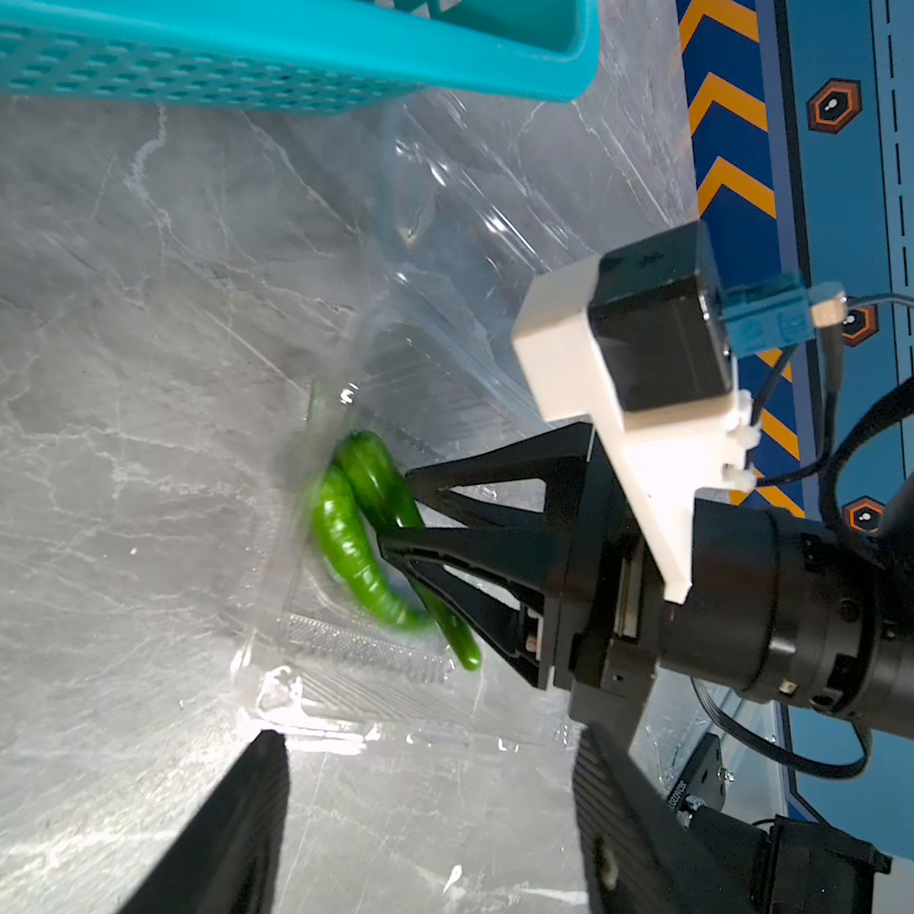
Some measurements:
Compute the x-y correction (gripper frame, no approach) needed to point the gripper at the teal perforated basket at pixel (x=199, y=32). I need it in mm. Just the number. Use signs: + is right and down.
(-39, -104)
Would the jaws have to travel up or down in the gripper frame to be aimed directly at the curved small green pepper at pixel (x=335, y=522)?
down
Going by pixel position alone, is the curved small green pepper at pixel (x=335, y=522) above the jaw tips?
yes
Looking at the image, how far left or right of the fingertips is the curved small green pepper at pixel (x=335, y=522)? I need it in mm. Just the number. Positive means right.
-41
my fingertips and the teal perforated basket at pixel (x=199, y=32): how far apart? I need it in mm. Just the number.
121
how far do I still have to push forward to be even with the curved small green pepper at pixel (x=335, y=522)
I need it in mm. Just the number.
121
